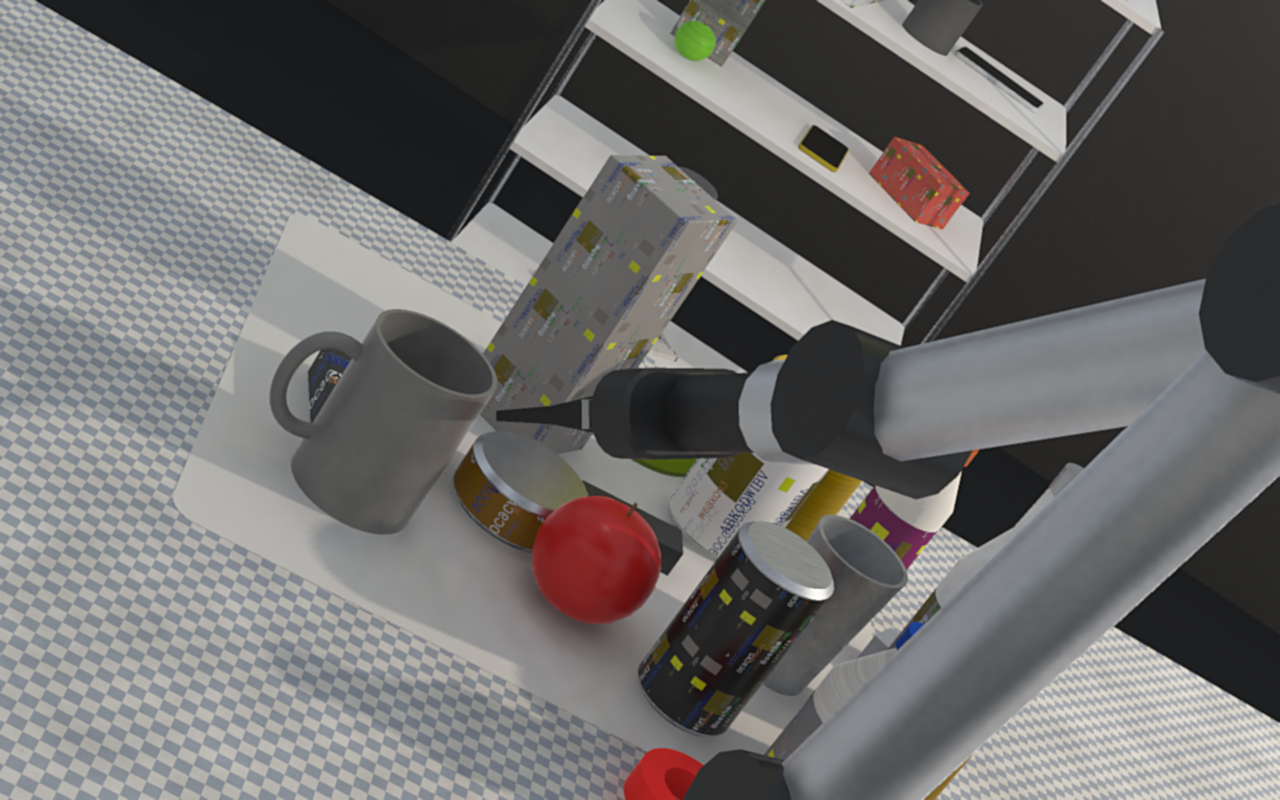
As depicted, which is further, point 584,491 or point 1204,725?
point 1204,725

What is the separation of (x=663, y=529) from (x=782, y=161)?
128.91 inches

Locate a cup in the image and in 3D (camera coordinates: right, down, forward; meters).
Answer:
[846, 601], at (0.128, 0.125, 1.329)

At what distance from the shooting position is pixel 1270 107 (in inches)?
172.89

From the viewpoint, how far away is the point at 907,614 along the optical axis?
1572 mm

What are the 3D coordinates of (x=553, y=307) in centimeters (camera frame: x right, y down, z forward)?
(-5.7, -6.1, 141.1)

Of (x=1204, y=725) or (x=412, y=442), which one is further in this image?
(x=1204, y=725)

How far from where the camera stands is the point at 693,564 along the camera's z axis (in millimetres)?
1448

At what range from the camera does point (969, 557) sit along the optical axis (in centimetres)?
132.5

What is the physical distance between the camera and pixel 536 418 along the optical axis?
3.967 feet

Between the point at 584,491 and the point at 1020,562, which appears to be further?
the point at 584,491

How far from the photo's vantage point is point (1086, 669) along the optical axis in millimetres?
1671

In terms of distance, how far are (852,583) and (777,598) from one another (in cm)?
11.1

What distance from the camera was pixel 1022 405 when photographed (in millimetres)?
895

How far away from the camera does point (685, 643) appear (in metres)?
1.25

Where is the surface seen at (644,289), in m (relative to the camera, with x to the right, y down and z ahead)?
(0.003, -0.071, 1.379)

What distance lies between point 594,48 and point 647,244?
10.866ft

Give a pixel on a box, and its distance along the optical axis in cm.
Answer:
[603, 290], 139.0 cm

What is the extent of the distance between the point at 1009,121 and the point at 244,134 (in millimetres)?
1722
